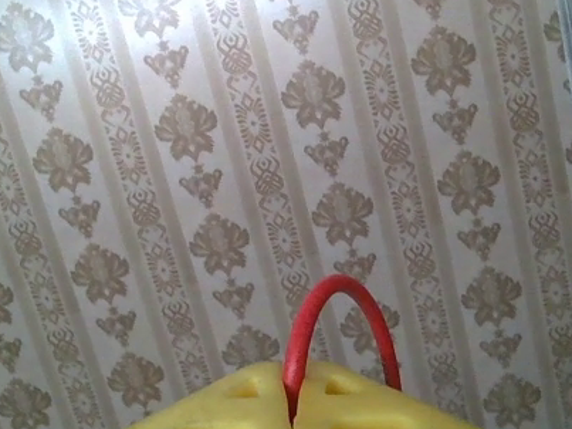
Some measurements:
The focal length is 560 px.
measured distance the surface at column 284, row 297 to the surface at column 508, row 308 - 256 millimetres.
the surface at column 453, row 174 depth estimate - 601 millimetres.
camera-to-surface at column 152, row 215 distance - 616 millimetres.
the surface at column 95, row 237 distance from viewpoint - 623 millimetres.
